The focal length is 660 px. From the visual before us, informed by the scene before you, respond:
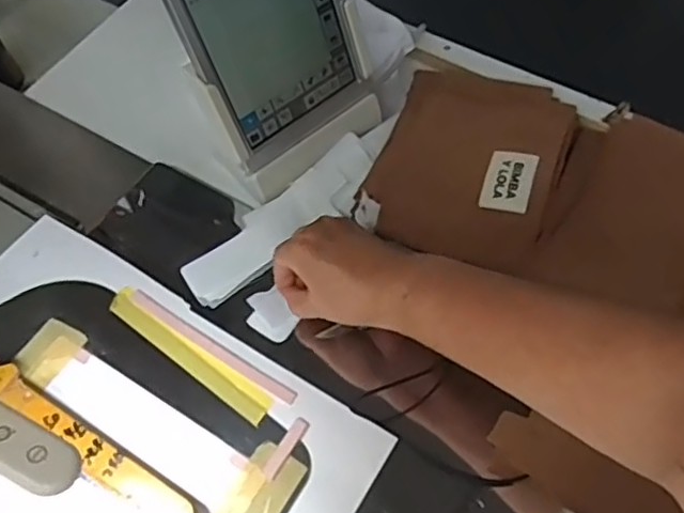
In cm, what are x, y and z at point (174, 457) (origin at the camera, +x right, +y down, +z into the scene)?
(-12.6, 15.1, 49.9)

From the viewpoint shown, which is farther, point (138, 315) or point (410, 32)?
point (410, 32)

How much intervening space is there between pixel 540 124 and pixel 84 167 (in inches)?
17.43

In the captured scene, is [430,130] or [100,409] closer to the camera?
[100,409]

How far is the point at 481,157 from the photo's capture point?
23.94 inches

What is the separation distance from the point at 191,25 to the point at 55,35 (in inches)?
17.95

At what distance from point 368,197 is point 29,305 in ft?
1.007

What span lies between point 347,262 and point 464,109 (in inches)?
9.82

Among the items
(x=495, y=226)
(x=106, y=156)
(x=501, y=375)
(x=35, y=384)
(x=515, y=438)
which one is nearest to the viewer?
(x=501, y=375)

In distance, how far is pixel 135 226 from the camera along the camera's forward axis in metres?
0.600

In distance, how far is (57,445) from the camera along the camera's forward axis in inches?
13.29

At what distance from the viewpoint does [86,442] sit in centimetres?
48.1

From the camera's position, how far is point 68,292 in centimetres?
57.2

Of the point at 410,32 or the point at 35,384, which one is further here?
the point at 410,32

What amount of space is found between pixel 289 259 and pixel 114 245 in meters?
0.190

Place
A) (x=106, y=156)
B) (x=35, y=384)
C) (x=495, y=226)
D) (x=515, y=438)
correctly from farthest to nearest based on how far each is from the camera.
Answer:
1. (x=106, y=156)
2. (x=495, y=226)
3. (x=35, y=384)
4. (x=515, y=438)

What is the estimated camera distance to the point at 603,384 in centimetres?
35.9

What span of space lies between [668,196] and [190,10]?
0.449 metres

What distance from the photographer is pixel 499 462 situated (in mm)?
480

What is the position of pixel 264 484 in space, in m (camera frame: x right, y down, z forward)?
(-0.057, 0.167, 0.484)

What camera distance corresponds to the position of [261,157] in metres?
0.591

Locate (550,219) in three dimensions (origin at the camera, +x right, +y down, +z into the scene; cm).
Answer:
(18.9, -3.3, 59.2)

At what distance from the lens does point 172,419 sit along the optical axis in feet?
1.679
